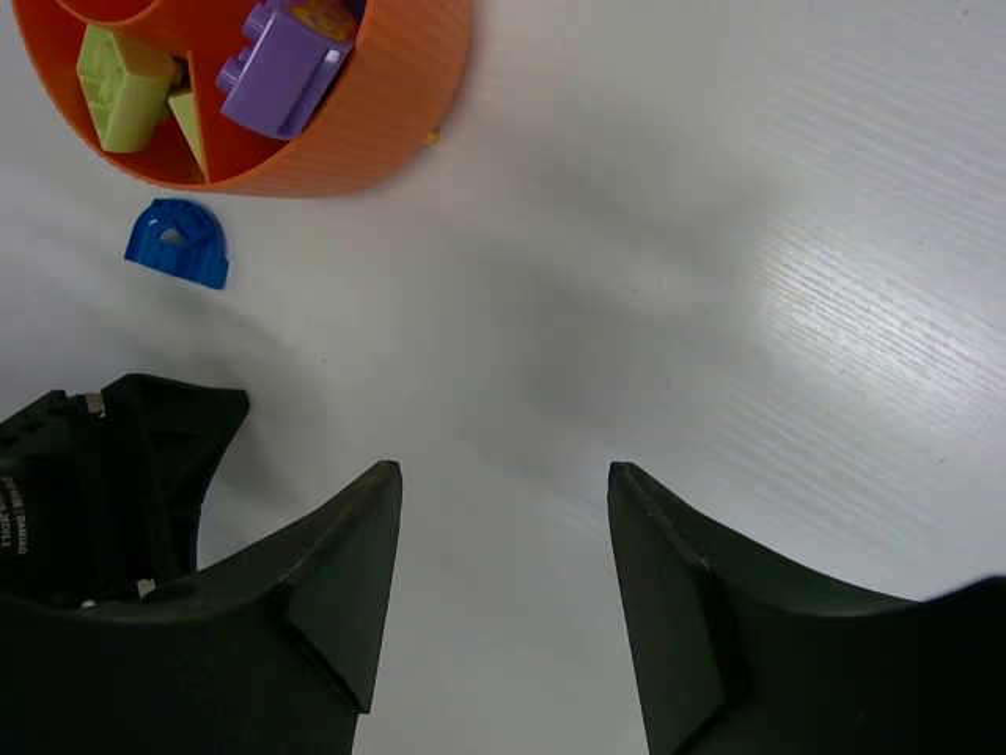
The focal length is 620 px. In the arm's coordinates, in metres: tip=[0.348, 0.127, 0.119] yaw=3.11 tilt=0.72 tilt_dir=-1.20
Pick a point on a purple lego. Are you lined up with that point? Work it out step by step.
Purple lego: at (277, 79)
Spot straight below the gripper: (603, 377)
Error right in the picture ≈ -0.068 m
Error up in the picture ≈ 0.098 m
Picture right, in the arm's axes = (cos(yaw), sin(yaw)) = (cos(3.11), sin(3.11)) = (-1.000, 0.032)
Picture up, in the arm's axes = (-sin(yaw), cos(yaw)) = (-0.032, -1.000)
Move = error right * picture right + error up * picture up = -0.068 * (-1.000, 0.032) + 0.098 * (-0.032, -1.000) = (0.065, -0.100) m
Target = tip + move = (0.348, 0.127) + (0.065, -0.100) = (0.413, 0.027) m
Distance to move = sqrt(0.065^2 + (-0.100)^2) = 0.119 m
Lined up (within 0.02 m)? 0.119 >= 0.02, so no
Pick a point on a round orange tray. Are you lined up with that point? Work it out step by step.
Round orange tray: at (400, 79)
Spot straight below the gripper: (603, 377)
Error right in the picture ≈ -0.058 m
Error up in the picture ≈ 0.109 m
Picture right, in the arm's axes = (cos(yaw), sin(yaw)) = (cos(3.11), sin(3.11)) = (-1.000, 0.032)
Picture up, in the arm's axes = (-sin(yaw), cos(yaw)) = (-0.032, -1.000)
Move = error right * picture right + error up * picture up = -0.058 * (-1.000, 0.032) + 0.109 * (-0.032, -1.000) = (0.055, -0.111) m
Target = tip + move = (0.348, 0.127) + (0.055, -0.111) = (0.403, 0.016) m
Distance to move = sqrt(0.055^2 + (-0.111)^2) = 0.124 m
Lined up (within 0.02 m)? 0.124 >= 0.02, so no
